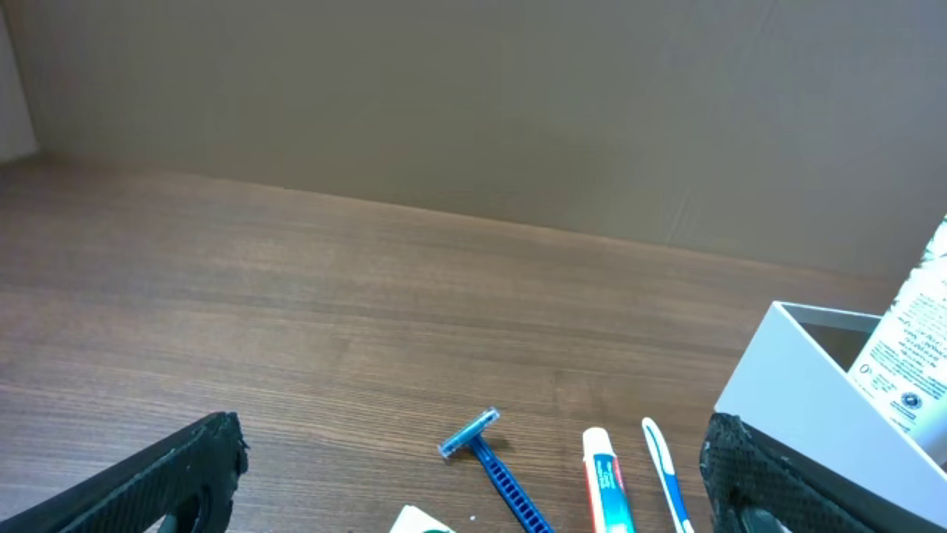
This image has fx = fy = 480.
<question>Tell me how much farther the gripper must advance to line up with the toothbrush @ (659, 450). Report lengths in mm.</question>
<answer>158 mm</answer>
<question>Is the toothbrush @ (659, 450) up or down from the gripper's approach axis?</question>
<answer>down</answer>
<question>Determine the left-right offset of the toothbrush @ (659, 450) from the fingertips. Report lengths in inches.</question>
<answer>4.8 in right</answer>
